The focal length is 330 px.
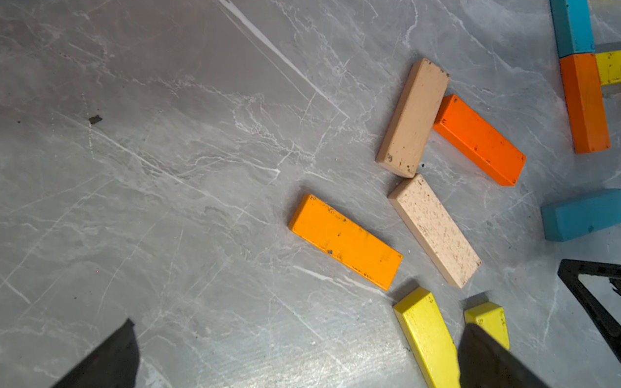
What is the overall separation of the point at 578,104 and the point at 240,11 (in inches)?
12.69

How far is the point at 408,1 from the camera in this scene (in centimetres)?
27.0

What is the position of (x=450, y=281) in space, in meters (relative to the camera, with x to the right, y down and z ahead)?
(0.112, 0.064, 0.276)

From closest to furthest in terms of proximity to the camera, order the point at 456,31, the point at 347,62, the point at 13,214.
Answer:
the point at 13,214, the point at 347,62, the point at 456,31

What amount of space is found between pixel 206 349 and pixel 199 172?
0.110 meters

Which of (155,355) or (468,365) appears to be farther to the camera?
(155,355)

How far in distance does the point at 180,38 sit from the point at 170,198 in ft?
0.340

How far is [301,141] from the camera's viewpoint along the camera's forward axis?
0.244 m

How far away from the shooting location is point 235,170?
230 millimetres

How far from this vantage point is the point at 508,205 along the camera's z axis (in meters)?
0.303

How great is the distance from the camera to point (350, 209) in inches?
10.12

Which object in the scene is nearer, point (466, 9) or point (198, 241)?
point (198, 241)

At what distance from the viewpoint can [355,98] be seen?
0.842ft

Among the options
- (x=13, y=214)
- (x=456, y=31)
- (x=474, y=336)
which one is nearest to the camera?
(x=474, y=336)

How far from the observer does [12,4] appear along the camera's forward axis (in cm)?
18.8

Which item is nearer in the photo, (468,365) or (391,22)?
(468,365)

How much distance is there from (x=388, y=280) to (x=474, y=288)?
0.092 meters

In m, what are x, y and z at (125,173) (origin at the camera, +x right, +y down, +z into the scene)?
(-0.120, -0.013, 0.210)

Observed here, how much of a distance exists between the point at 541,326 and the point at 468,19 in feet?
0.875

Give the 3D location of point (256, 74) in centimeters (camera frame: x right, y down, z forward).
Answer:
(-4.0, -8.3, 23.3)

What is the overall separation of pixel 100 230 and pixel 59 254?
0.084ft

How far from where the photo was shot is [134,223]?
21.3 centimetres

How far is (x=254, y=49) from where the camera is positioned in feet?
0.762
